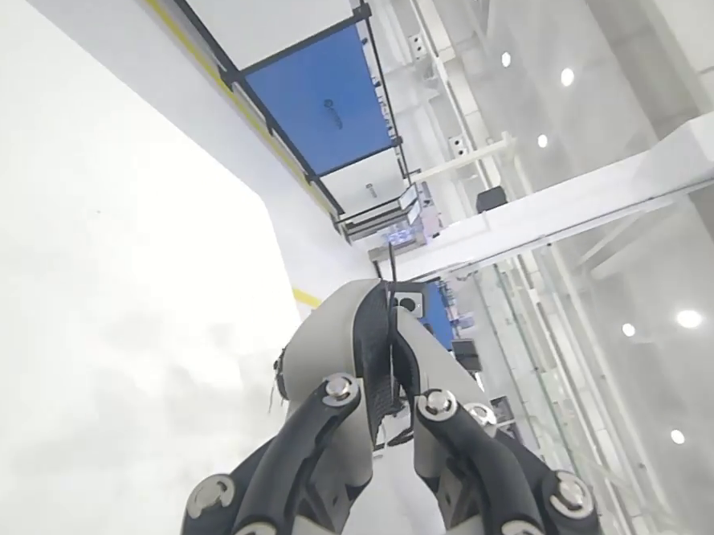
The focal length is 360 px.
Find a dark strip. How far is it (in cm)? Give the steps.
Position in the image: (364, 11)
Endpoints: (244, 76), (369, 9)
Size in pixels = √((369 - 244)² + (76 - 9)²) = 142 px
True size ≈ 84.8 cm
Distance from the camera = focal length × true size / size in pixels = 360 × 84.8 / 142 = 215.0 cm
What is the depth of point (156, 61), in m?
1.599
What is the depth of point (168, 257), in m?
0.434
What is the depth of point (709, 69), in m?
2.917
